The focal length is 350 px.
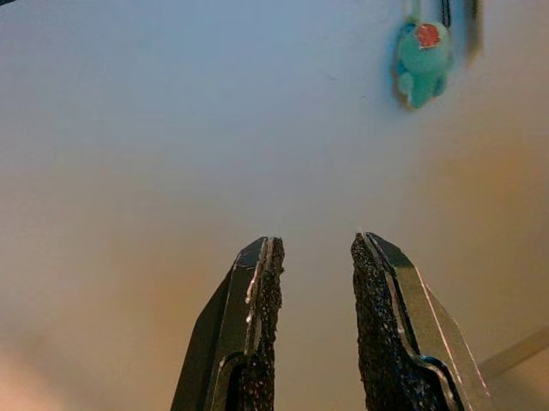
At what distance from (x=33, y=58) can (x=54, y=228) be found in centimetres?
13.1

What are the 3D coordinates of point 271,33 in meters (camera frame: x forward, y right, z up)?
(0.299, -0.005, 0.147)

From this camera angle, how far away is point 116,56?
25.7 cm

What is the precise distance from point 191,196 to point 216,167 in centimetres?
3.6

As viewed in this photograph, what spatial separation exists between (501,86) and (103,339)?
1.726ft

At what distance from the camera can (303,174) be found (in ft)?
1.22

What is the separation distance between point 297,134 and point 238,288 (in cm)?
28.5

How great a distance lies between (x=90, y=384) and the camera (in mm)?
361

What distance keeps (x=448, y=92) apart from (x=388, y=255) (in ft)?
1.24

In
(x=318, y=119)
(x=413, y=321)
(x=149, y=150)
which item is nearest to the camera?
(x=413, y=321)

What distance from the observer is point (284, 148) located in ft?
1.15

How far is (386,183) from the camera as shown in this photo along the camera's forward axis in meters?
0.41

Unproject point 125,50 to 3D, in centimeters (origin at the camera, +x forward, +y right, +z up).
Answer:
(25.8, -11.2, 11.5)

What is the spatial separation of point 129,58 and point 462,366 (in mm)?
282

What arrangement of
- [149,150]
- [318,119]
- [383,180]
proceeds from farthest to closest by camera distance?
[383,180], [318,119], [149,150]

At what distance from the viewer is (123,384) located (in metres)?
0.38

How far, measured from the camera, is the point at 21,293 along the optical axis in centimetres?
29.5

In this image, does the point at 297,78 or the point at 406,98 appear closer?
the point at 297,78

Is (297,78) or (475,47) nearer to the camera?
(297,78)

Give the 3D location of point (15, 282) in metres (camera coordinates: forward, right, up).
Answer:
(0.290, -0.217, -0.065)

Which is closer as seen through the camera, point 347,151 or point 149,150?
point 149,150

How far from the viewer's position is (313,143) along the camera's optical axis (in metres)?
0.36

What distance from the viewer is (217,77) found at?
0.973 feet
